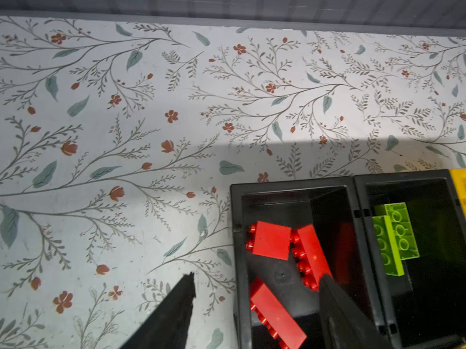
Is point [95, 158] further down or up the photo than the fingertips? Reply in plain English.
Point [95, 158] is further up in the photo.

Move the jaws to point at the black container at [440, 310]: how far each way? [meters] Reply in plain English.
Just 0.211 meters to the right and 0.142 meters down.

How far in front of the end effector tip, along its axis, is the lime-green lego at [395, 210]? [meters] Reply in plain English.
That'd be 0.149 meters.

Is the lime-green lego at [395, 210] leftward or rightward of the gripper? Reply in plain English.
Right!

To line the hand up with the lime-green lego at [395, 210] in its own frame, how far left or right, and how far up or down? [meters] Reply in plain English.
The in-plane displacement from the gripper axis to the lime-green lego at [395, 210] amounts to 0.187 meters to the right and 0.069 meters down.

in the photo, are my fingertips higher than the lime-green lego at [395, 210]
No.

